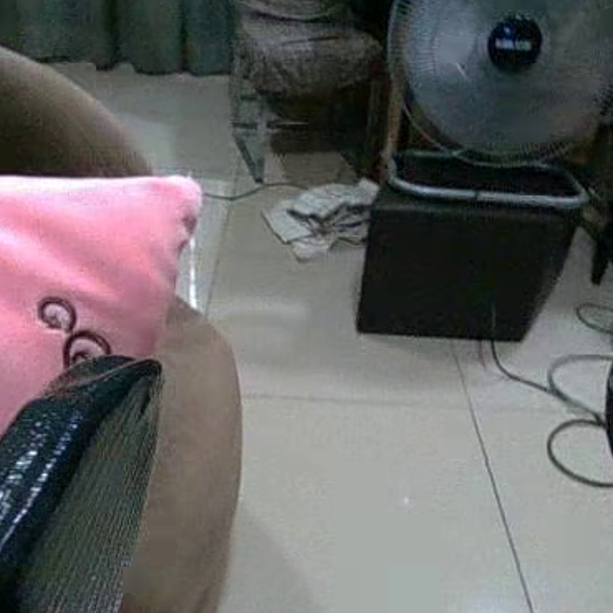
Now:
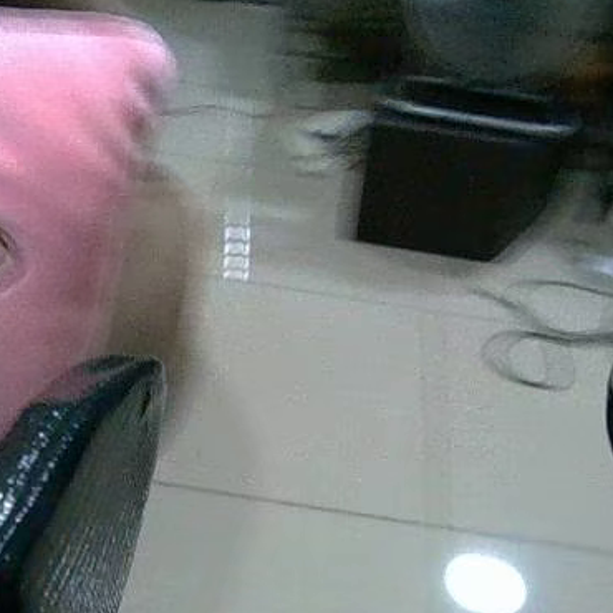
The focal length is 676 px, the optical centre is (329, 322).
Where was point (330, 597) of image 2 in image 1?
out of view
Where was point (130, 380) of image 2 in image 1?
on the gripper
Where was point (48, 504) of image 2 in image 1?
on the gripper
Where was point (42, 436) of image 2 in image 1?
on the gripper
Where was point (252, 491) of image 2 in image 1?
out of view
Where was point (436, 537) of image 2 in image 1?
out of view
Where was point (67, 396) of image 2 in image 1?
on the gripper
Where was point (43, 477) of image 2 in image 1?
on the gripper
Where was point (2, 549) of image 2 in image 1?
on the gripper
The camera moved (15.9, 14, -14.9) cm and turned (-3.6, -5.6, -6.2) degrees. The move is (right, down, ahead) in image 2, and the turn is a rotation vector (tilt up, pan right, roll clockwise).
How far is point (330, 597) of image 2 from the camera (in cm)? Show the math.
Same point in image 1: out of view, so can't triangulate
Estimated depth ≈ 92.8 cm
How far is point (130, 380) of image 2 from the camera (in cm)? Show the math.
Same point in image 1: it moves with the camera, so can't triangulate
Estimated depth ≈ 8.7 cm
